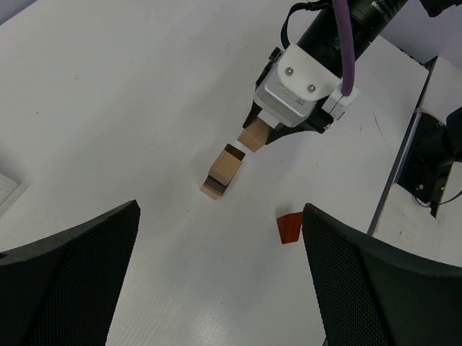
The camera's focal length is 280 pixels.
Input: What distance separates the reddish-brown block at 289,223 from the camera?
Output: The reddish-brown block at 289,223 appears at a camera distance of 43 cm.
Input: How much distance separates the camera from the tan block at 254,136?
Output: The tan block at 254,136 lies at roughly 35 cm from the camera.
Input: Compared to 4.6 cm, is the tan block at 254,136 wider?
Output: no
